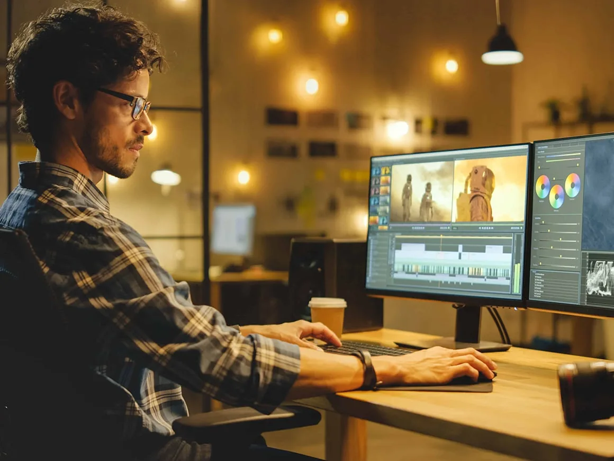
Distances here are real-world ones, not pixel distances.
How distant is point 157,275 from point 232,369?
189 millimetres

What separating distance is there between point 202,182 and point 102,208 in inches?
116

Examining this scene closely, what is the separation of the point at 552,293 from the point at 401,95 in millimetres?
4154

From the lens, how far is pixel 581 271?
150 cm

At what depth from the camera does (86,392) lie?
3.71ft

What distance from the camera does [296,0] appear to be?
506 centimetres

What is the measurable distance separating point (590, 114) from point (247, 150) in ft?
9.36

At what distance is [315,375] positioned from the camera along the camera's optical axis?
1.22 meters

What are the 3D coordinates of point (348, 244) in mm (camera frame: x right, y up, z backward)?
(121, -40, -2121)

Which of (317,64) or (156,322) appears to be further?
(317,64)

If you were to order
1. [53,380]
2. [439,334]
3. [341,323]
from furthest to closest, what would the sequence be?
[439,334] > [341,323] > [53,380]

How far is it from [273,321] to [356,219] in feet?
3.51

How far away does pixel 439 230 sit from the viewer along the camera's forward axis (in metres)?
1.81

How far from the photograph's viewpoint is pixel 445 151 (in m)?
1.81

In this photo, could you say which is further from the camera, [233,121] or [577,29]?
[577,29]

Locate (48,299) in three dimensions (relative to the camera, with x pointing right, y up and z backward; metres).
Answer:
(-0.39, -0.10, -1.08)

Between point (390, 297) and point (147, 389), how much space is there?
2.64ft

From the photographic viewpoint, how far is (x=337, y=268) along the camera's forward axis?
2094 millimetres

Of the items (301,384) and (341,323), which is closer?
(301,384)

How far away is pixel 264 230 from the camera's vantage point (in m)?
4.91

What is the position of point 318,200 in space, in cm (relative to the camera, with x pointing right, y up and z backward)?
(8, 21, -512)

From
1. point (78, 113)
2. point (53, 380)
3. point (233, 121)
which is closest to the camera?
point (53, 380)

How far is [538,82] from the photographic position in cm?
628
